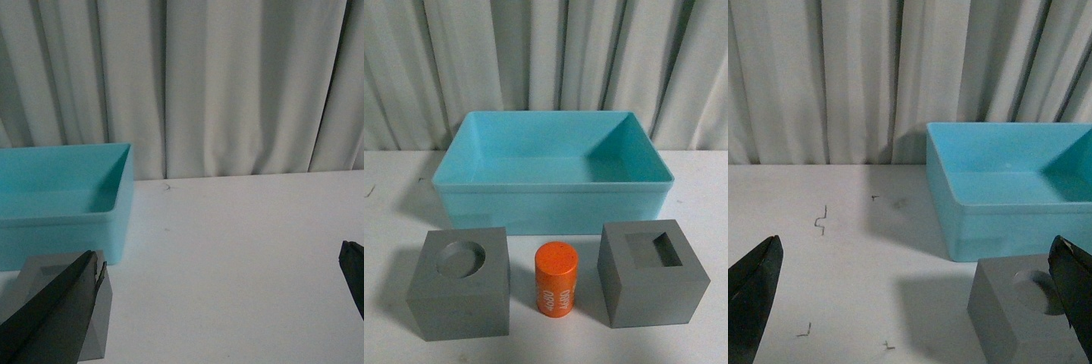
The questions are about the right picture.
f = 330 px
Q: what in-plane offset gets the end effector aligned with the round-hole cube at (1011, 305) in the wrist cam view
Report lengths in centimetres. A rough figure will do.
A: 11cm to the right / 17cm down
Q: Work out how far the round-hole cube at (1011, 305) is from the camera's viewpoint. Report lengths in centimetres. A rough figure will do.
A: 28cm
